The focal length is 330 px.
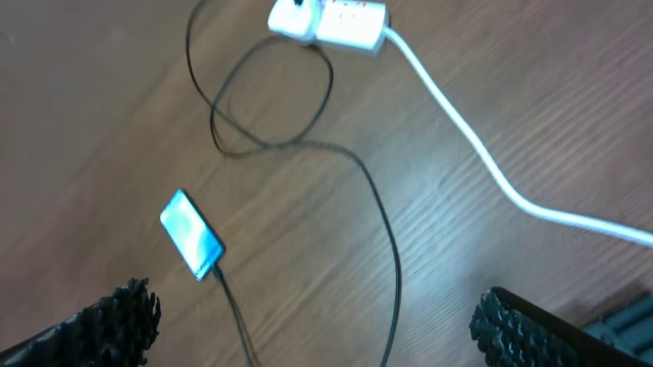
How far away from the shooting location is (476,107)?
405 millimetres

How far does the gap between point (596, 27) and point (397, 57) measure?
0.22 m

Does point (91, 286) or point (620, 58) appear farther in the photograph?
point (91, 286)

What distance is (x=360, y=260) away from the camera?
435 millimetres

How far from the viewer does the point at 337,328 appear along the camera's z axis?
1.420ft

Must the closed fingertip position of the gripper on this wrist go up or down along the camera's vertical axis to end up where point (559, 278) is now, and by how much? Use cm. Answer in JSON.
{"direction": "down", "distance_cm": 6.5}

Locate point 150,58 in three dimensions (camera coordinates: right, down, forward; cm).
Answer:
(-34.8, -24.8, 66.1)

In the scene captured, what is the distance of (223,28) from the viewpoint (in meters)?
0.64

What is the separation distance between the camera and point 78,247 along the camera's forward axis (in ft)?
2.38

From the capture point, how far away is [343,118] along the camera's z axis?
1.591ft

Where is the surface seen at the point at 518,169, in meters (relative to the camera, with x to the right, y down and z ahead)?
(0.222, -0.014, 0.373)

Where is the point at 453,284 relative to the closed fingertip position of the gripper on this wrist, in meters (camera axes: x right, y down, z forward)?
(0.151, 0.084, 0.286)

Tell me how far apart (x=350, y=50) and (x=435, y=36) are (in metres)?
0.12

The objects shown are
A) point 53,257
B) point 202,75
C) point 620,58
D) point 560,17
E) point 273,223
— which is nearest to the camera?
point 620,58

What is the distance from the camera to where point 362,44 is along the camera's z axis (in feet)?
1.53

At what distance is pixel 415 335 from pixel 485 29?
39.0cm

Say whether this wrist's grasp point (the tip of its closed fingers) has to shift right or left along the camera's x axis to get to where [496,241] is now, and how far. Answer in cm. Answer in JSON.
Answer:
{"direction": "right", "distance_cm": 19.4}

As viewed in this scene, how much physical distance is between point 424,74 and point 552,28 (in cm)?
14.9

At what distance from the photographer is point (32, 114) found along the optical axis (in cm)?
62.8

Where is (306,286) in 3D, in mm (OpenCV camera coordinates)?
(-24, 147, 463)

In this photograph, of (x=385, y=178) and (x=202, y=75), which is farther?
(x=202, y=75)

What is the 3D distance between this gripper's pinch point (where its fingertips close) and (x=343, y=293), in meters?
0.36

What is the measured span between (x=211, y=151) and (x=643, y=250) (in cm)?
59.0

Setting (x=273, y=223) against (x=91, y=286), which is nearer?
(x=273, y=223)

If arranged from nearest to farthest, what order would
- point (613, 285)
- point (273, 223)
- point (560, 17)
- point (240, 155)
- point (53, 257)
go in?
1. point (613, 285)
2. point (560, 17)
3. point (273, 223)
4. point (240, 155)
5. point (53, 257)

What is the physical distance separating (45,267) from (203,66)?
611 mm

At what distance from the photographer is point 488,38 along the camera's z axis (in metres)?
0.41
